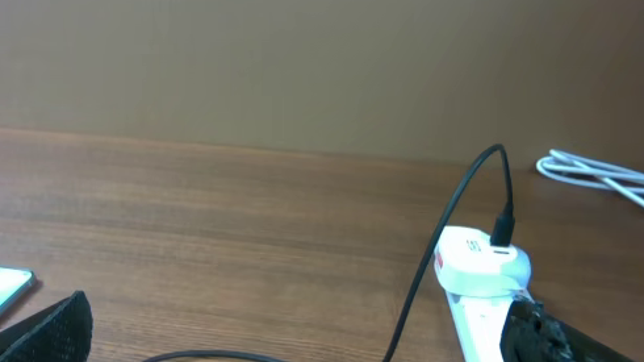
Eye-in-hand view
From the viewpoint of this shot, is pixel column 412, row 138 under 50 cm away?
no
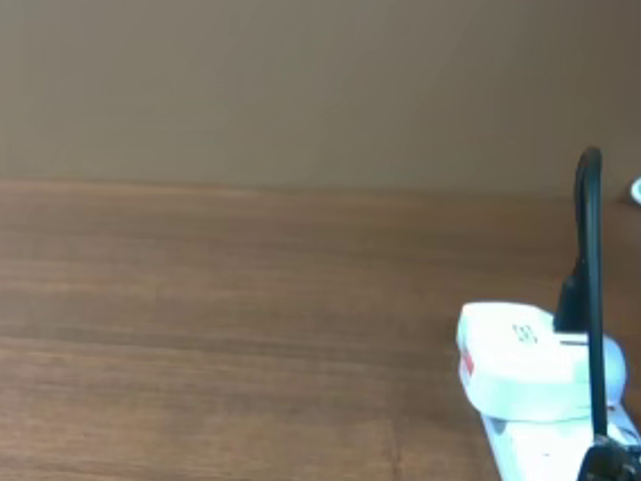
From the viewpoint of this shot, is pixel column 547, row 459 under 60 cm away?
yes
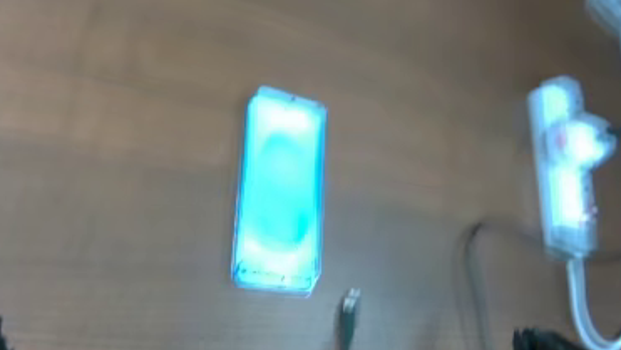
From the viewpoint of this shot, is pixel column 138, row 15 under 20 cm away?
no
